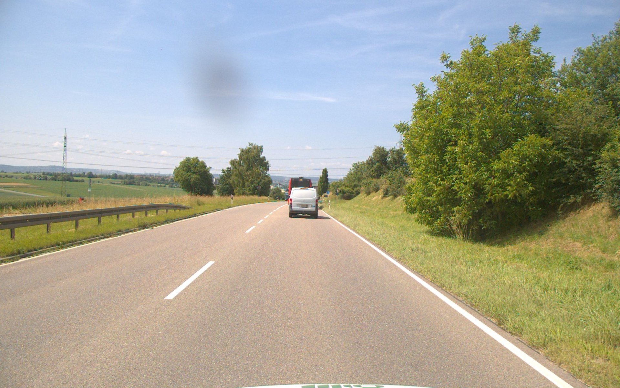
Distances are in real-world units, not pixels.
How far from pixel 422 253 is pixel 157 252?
256 inches

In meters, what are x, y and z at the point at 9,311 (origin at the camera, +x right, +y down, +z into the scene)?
(-3.83, 1.44, 6.54)

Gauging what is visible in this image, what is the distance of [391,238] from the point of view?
16037 mm

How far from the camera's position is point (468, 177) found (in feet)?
58.2

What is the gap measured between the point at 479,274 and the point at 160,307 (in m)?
5.26

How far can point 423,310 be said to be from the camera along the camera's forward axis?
6.92m

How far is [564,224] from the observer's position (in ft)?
53.5

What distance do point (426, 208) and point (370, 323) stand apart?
14.8 meters

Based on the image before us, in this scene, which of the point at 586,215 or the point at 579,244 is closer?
the point at 579,244

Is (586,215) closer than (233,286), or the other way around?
(233,286)

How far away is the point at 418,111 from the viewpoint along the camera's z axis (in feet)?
69.7

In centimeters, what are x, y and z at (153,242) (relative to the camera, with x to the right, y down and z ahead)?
(-478, 146, 1541)

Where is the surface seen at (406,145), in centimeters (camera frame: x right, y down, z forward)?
(361, -170, 2053)

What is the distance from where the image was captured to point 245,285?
28.0 ft

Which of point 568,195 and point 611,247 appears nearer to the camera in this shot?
point 611,247

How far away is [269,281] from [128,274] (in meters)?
2.70

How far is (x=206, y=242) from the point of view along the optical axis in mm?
15682

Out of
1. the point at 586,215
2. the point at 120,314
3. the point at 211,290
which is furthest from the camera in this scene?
the point at 586,215

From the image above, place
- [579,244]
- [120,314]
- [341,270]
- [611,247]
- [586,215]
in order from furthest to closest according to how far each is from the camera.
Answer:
[586,215] > [579,244] > [611,247] > [341,270] > [120,314]

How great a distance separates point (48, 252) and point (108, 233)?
4257 millimetres

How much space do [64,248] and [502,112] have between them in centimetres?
1407

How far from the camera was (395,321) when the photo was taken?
630cm

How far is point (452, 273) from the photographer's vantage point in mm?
9420
